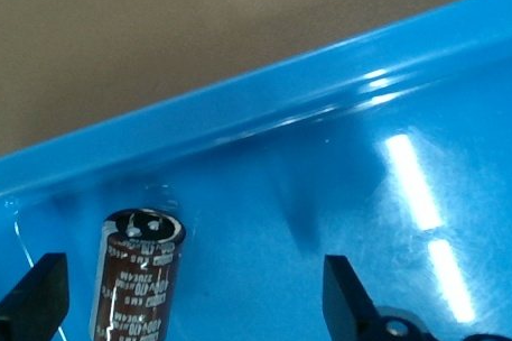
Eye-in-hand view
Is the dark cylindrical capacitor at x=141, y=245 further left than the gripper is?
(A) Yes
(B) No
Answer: A
